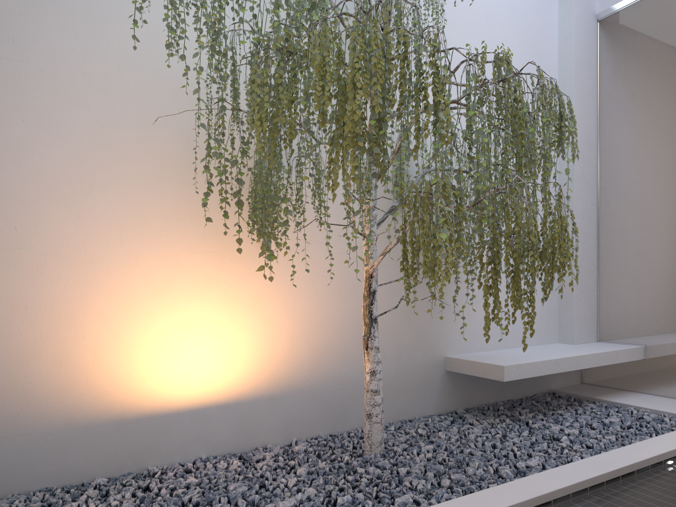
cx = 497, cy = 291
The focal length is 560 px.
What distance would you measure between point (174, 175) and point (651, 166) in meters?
3.29

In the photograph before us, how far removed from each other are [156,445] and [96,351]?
59 cm

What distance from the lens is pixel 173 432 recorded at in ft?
9.86

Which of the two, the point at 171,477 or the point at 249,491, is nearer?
the point at 249,491

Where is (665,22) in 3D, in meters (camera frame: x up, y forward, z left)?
(2.07, 4.27, -1.28)

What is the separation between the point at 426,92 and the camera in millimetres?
2176

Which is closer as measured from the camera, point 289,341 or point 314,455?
point 314,455

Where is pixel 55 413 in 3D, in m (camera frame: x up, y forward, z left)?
(-0.59, 2.70, 2.12)

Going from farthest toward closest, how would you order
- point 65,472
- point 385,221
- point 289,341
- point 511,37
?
point 511,37 > point 385,221 > point 289,341 > point 65,472

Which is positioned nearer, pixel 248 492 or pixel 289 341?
pixel 248 492

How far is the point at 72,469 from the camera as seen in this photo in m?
2.74

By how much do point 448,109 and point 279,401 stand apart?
2088mm

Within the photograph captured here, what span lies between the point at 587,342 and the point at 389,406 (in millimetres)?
1826

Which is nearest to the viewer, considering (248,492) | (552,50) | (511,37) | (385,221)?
(248,492)

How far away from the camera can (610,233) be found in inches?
185

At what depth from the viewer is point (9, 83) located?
2.58 meters

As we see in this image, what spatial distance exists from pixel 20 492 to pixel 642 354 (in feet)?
12.7

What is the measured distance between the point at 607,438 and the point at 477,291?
59.6 inches

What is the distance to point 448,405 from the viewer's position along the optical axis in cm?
411

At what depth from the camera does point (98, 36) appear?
279cm

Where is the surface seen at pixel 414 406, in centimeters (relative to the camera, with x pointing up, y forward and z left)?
(-82, 393, 55)

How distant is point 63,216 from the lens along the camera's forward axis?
271cm

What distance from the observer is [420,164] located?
3.94 meters
